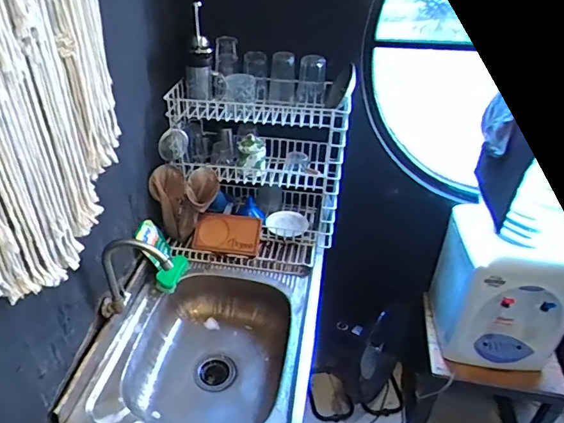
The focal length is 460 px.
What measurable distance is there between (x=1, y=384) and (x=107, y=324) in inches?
12.45

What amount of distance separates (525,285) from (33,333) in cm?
120.9

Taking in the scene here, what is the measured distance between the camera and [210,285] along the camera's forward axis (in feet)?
4.243

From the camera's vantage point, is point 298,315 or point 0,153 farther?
point 298,315

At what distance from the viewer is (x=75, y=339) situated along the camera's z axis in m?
0.935

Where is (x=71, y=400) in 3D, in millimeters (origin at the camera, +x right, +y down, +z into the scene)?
(-437, 392, 913)

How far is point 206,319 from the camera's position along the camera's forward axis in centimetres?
129.8

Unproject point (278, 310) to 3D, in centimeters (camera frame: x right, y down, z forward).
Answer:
(-1.2, 27.5, 127.1)

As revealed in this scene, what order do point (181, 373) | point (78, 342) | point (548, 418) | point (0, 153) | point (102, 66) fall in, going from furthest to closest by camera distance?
point (548, 418)
point (181, 373)
point (78, 342)
point (102, 66)
point (0, 153)

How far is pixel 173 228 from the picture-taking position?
1329mm

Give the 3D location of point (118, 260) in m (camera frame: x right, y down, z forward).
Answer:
(-0.414, 0.125, 1.120)

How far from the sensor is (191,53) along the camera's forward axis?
3.833 feet

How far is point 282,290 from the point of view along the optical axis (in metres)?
1.265

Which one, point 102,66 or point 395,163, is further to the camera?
point 395,163

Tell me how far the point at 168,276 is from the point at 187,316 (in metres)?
0.159

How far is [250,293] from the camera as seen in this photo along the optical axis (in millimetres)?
1286

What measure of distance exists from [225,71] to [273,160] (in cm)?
30.4

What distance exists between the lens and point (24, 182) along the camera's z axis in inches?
25.22

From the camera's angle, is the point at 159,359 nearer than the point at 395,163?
Yes

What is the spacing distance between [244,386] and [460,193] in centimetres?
91.8

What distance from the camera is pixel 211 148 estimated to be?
1.304 m

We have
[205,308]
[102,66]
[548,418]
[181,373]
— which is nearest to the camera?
[102,66]

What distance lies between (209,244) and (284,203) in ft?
1.022
